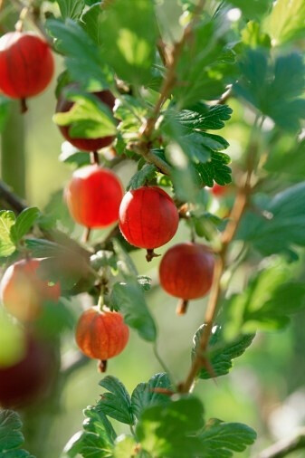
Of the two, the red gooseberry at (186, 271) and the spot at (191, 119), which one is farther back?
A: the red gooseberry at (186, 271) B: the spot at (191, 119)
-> A: the red gooseberry at (186, 271)
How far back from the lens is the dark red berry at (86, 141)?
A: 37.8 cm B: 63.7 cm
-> A: 37.8 cm
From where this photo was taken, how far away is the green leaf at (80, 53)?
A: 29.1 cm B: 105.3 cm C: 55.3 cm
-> A: 29.1 cm
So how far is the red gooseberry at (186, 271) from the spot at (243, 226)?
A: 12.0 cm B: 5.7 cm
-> A: 12.0 cm
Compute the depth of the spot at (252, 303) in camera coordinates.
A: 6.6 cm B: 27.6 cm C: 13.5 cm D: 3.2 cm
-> B: 27.6 cm
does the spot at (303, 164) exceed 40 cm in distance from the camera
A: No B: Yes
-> A: No
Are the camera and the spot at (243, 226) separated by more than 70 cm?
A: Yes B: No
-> B: No
